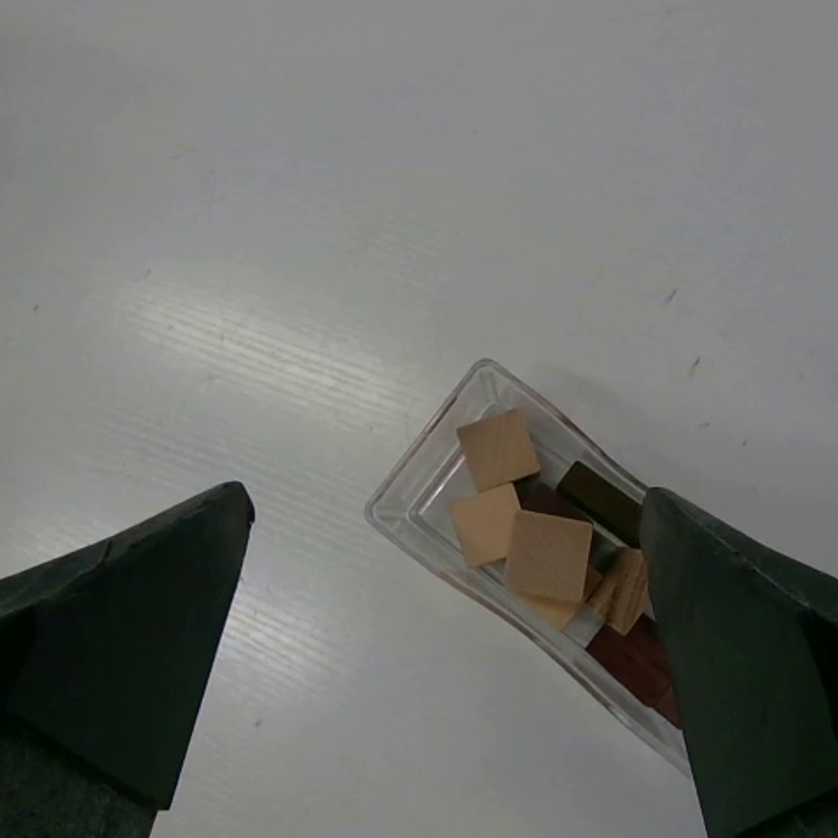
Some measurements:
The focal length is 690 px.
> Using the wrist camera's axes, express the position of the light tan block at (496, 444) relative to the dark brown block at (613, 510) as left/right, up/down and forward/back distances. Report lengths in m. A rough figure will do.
left: 0.05; up: 0.03; forward: 0.01
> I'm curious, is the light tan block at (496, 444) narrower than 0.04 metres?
yes
